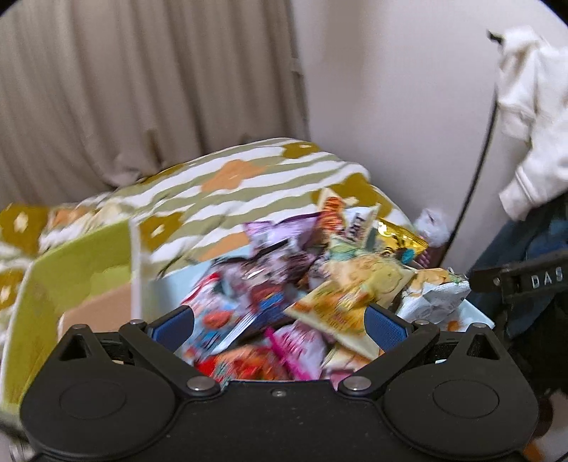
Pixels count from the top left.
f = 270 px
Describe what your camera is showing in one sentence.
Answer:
A black two-fingered gripper is in front of a pile of colourful wrapped packets, with an open yellow-green box to the left and a striped cloth and a curtain behind.
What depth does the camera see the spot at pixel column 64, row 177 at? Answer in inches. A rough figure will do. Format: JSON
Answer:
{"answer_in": 43}
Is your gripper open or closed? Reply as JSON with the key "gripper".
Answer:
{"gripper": "open"}
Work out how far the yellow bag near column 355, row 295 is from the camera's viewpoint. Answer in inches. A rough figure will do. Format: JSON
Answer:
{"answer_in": 10}
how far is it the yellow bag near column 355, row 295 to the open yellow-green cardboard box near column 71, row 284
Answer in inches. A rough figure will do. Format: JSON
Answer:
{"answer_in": 19}
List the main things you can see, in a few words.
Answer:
Snack packets, open box, striped cloth, curtain, black gripper
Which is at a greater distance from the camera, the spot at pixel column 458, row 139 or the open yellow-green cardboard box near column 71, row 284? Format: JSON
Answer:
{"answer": "spot at pixel column 458, row 139"}
